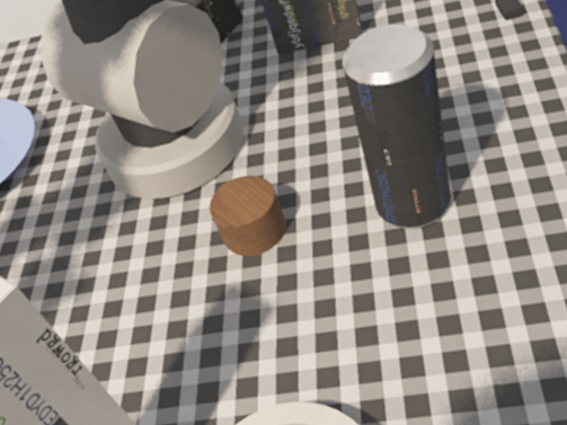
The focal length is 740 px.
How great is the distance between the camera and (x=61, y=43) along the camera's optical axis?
0.540 m

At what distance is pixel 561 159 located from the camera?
0.519 m

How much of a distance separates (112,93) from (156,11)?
0.064 meters

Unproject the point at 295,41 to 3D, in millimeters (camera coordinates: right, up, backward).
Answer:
(11, 154, -674)

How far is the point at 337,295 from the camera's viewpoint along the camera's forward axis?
0.488 metres

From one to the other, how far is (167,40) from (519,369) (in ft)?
1.032

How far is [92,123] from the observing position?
26.98 inches

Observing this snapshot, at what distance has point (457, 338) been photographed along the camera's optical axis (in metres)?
0.446

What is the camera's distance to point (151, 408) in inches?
18.34

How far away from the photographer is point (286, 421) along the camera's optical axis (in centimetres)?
41.0

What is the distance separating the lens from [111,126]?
0.615m

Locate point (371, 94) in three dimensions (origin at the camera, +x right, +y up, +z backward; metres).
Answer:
(0.050, 0.067, -0.425)
